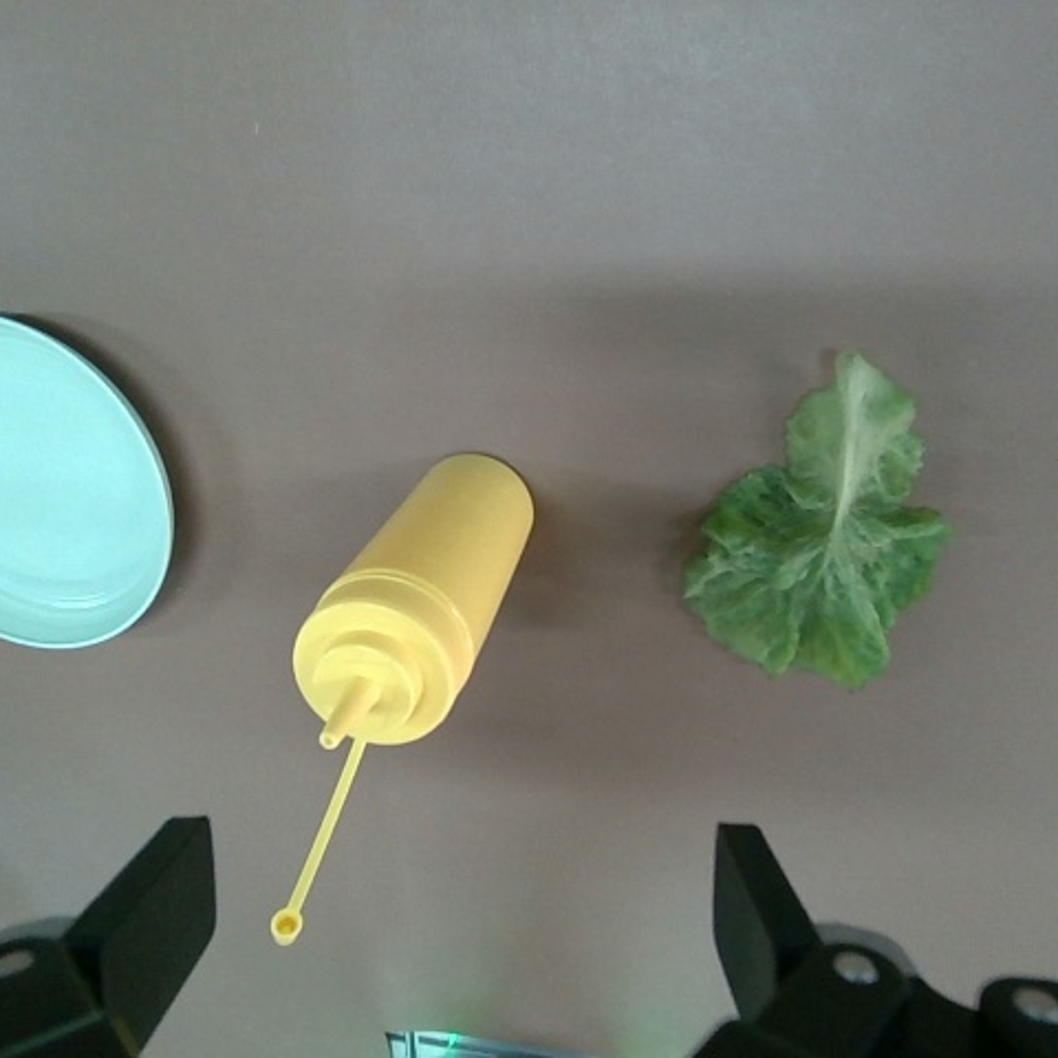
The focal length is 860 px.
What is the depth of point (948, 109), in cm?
34.8
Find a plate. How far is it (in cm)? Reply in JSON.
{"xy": [7, 474], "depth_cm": 49.1}
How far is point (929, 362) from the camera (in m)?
0.389
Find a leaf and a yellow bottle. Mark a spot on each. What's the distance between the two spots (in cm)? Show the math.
Leaf: pixel (816, 556), depth ~ 41.5 cm
Yellow bottle: pixel (389, 640), depth ~ 30.1 cm
Offset across the image ~ 19.1 cm
Depth offset = 41.5 - 30.1 = 11.4 cm
Straight-line distance = sqrt(offset across the image**2 + depth offset**2) = sqrt(19.1**2 + 11.4**2) = 22.2 cm
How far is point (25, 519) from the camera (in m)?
0.501
